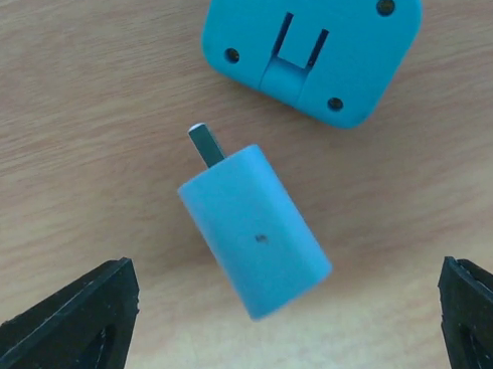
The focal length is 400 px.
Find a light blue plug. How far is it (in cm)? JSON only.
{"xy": [255, 228], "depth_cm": 10.5}
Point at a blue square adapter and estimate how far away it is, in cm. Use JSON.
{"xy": [310, 19], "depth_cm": 12.4}
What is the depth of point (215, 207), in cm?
10.6
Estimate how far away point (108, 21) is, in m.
0.153
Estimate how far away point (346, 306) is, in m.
0.143
